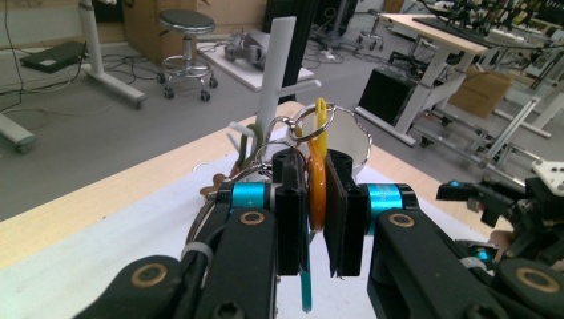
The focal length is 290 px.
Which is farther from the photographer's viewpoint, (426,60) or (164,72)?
(426,60)

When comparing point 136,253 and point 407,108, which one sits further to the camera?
point 407,108

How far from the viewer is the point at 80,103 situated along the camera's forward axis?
5.006 ft

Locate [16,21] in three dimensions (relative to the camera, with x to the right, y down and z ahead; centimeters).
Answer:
(-122.3, -63.2, 132.9)

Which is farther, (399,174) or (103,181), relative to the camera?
(399,174)

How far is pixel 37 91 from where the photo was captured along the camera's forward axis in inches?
60.12

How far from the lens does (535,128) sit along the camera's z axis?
2.71 metres

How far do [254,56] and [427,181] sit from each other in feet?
6.36

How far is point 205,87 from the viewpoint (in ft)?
6.44

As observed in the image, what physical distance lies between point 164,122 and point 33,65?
89.7cm

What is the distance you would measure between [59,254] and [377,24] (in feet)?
15.84

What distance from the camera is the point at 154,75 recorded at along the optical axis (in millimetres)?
1953

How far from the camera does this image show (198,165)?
48.1cm

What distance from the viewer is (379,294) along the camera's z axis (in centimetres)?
7.2

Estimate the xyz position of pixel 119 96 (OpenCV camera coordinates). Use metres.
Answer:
(-0.936, -0.359, 1.659)

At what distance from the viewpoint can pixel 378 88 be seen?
6.901ft

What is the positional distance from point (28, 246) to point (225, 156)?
272 mm

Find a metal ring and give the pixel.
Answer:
(326,118)
